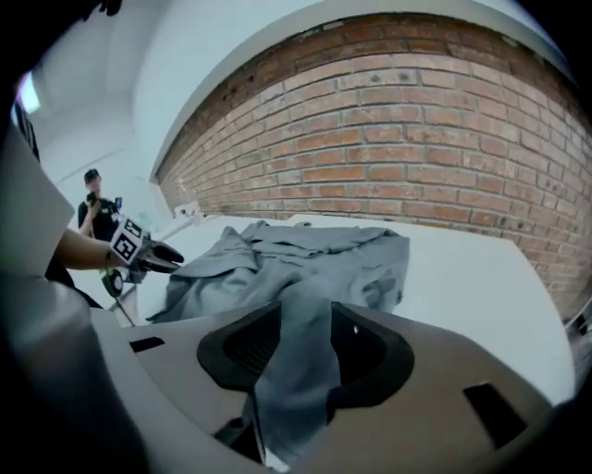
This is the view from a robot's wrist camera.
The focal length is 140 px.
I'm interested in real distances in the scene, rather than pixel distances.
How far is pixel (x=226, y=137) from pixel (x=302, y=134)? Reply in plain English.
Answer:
It comes to 44.9 cm.
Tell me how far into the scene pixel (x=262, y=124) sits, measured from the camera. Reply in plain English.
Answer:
It's 47.1 cm away.
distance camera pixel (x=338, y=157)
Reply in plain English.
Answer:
I'd say 42.6 cm.
